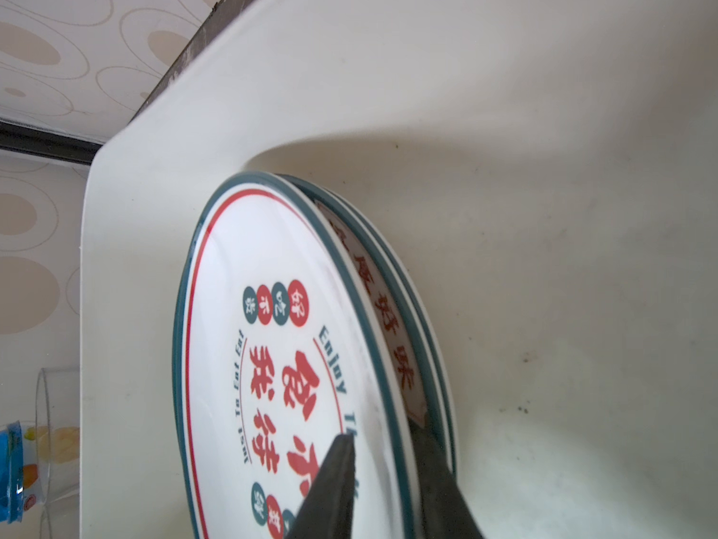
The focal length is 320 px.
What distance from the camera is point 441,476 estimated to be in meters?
0.073

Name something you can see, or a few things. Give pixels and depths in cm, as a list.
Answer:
- top plate [274, 355]: 15.8 cm

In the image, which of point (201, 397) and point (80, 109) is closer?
point (201, 397)

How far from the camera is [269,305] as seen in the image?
0.156m

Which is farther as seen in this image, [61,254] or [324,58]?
[61,254]

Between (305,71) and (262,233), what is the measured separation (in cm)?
8.0

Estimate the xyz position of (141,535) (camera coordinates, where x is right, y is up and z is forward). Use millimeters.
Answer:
(-140, -161, 222)

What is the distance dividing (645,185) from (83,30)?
19.02 inches

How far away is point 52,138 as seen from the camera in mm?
532

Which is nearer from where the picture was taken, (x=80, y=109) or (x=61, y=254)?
(x=80, y=109)

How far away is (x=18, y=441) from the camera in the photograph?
0.371 meters

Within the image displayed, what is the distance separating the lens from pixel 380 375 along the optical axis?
0.083 m

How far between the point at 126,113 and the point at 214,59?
0.520 meters

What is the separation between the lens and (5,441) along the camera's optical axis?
1.221 feet

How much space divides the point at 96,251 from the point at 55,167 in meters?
0.510

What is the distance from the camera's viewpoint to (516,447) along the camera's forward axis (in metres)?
0.101

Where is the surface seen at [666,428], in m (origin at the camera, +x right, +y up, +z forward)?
(0.078, -0.038, 0.075)

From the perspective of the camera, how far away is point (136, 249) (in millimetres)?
213
